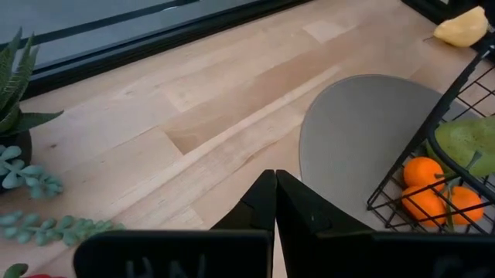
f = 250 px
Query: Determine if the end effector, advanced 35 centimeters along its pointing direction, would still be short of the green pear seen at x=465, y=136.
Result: no
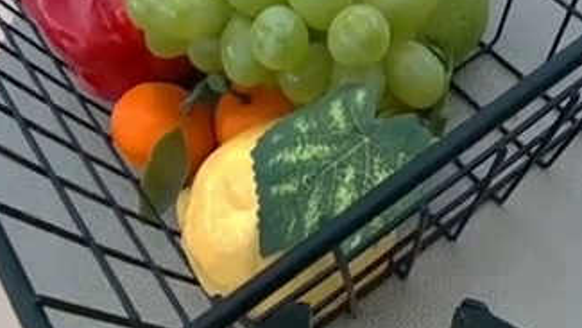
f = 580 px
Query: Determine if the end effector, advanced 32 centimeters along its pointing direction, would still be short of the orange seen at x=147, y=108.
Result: no
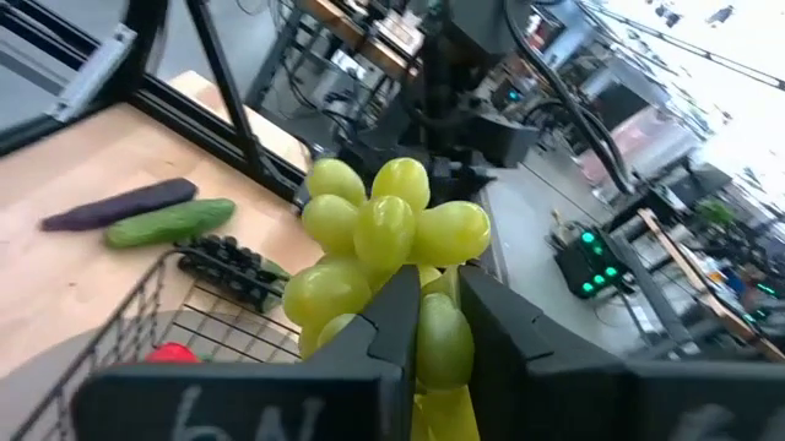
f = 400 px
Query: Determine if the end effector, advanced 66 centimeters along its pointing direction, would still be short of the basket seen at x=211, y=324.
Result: no
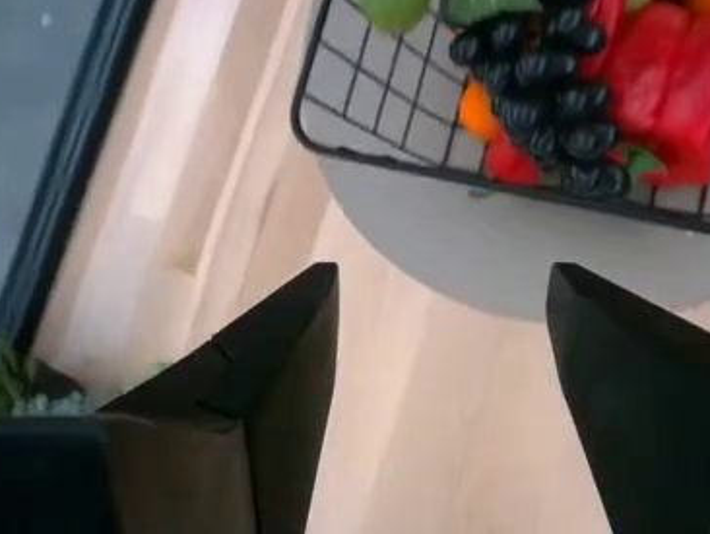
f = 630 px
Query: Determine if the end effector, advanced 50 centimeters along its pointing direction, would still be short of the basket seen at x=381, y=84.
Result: no
